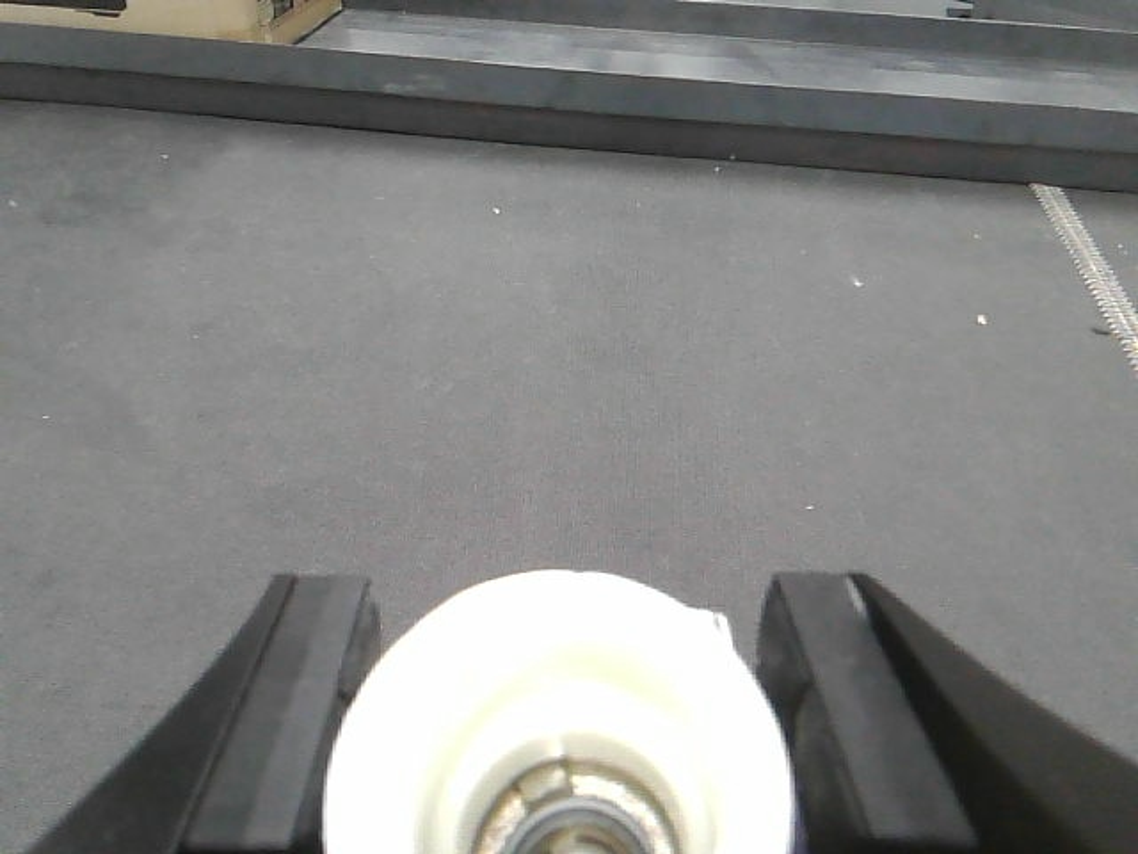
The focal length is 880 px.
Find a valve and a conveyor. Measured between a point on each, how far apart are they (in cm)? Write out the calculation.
Valve: at (560, 712), depth ≈ 10.1 cm
Conveyor: at (534, 319), depth ≈ 67.4 cm
Offset in the image plane ≈ 10.0 cm
Depth offset = 67.4 − 10.1 = 57.3 cm
Total distance = √(offset in the image plane² + depth offset²) = √(10.0² + 57.3²) = 58.2 cm
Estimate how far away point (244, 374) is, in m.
0.620
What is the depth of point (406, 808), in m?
0.084
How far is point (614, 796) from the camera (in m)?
0.094
